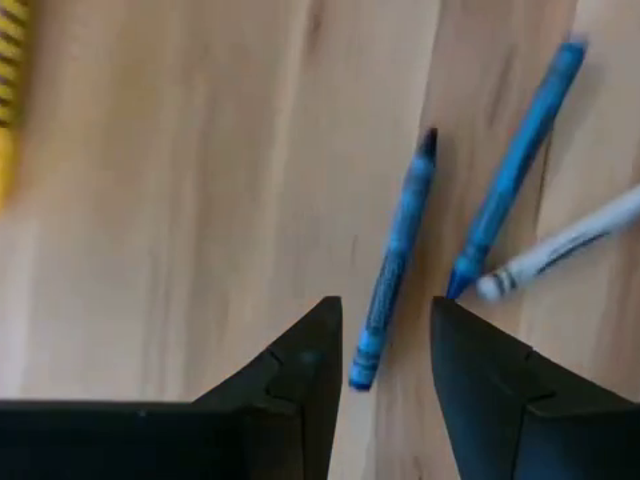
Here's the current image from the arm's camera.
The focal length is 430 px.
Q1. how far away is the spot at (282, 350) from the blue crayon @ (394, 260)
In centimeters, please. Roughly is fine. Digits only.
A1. 7

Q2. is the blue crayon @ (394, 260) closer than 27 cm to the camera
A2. yes

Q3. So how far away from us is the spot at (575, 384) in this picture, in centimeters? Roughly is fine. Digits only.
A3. 6

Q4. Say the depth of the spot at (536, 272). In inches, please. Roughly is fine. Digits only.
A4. 5

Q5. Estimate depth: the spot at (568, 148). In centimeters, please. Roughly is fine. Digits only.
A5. 14

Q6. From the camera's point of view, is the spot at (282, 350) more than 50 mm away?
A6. yes

